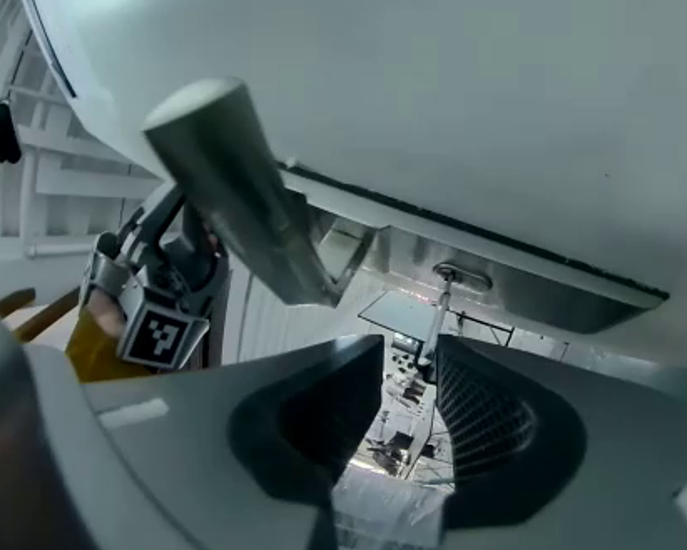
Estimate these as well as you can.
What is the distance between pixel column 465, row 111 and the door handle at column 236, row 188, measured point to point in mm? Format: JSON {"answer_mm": 76}
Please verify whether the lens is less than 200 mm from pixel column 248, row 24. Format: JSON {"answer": true}
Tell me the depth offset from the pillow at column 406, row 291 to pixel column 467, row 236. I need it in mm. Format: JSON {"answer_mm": null}
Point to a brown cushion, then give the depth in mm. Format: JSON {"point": null, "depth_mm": null}
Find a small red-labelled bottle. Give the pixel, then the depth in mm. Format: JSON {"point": null, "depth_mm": null}
